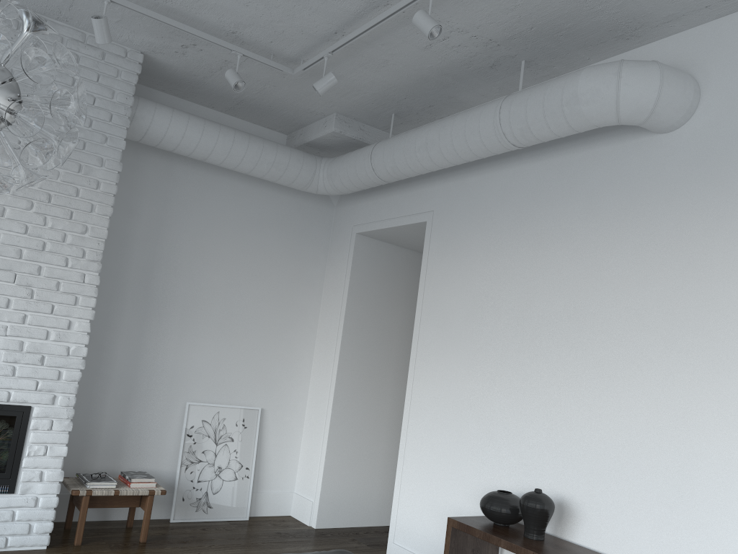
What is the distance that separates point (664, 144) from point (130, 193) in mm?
3643

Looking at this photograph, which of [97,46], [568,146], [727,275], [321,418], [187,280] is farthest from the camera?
[321,418]

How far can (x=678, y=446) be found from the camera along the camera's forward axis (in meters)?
2.88

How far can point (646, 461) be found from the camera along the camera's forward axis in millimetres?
2984

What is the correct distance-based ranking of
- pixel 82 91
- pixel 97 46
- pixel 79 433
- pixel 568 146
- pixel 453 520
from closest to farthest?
pixel 82 91
pixel 453 520
pixel 568 146
pixel 97 46
pixel 79 433

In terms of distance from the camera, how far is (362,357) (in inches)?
215

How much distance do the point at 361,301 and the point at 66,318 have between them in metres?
2.35

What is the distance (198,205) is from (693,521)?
13.0 ft

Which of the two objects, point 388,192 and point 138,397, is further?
point 388,192

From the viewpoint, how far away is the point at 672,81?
9.93 ft

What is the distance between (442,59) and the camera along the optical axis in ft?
12.7

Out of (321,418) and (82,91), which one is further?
(321,418)

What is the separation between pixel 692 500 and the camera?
278cm

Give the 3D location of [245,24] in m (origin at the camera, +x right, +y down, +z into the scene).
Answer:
(-0.73, -1.48, 3.77)

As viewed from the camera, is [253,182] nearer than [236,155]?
No

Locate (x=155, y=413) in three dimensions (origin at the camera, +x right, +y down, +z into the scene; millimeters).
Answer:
(-1621, 1036, 4847)

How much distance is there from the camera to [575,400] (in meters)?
3.36

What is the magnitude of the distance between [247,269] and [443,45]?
8.25ft

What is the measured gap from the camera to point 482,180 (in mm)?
4269

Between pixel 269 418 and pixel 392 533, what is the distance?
153 centimetres

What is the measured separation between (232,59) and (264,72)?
236 millimetres

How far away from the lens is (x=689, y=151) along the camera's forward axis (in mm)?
3096

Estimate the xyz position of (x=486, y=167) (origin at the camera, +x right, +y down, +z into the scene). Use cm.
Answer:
(78, -73, 427)
